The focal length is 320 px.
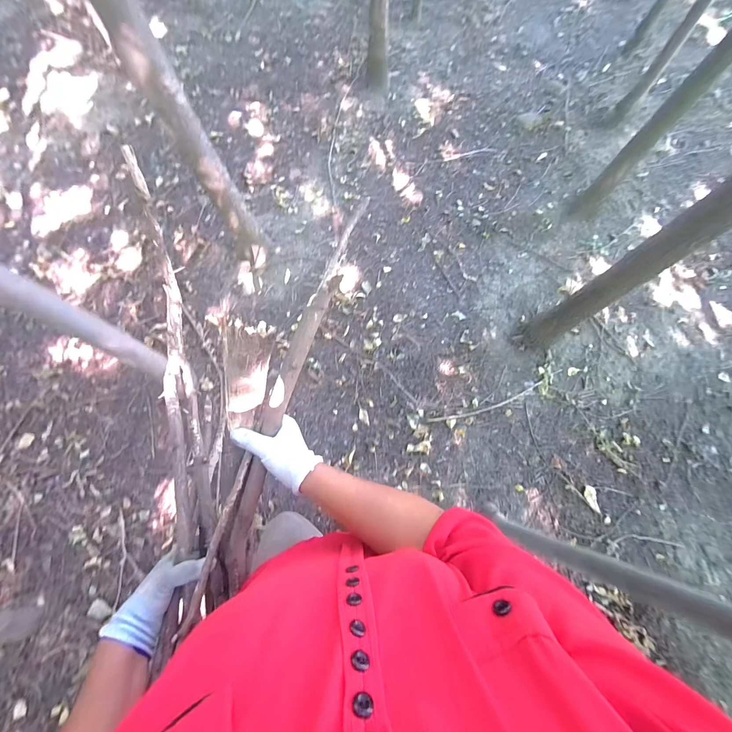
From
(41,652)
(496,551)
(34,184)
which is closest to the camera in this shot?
(496,551)

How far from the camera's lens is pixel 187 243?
171.0 cm

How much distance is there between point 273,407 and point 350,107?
2423 millimetres

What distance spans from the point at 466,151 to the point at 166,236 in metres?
1.863

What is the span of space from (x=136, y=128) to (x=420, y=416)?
96.71 inches

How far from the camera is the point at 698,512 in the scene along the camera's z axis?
1.301 metres

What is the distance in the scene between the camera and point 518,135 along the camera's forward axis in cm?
214.0

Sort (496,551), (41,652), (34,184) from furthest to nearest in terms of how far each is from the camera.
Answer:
(34,184)
(41,652)
(496,551)

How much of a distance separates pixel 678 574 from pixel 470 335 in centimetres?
121.0

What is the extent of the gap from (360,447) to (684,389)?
60.53 inches

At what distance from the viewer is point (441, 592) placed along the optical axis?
0.247 meters

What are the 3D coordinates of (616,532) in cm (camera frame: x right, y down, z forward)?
(99.8, 66.0, 127.8)

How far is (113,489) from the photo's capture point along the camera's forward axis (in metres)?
1.290

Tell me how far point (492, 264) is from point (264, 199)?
131.3 centimetres

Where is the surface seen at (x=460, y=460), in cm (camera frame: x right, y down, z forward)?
(40.1, 40.1, 136.1)

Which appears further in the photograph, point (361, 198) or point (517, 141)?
point (517, 141)

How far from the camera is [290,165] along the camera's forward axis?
75.04 inches

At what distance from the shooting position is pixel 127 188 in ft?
6.047

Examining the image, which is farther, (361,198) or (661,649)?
(361,198)

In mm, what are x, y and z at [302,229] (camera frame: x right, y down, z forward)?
(-344, -745, 1752)

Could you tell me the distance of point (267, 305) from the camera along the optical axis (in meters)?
1.592

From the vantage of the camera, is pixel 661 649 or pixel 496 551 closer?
pixel 496 551

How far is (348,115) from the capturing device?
2074 mm
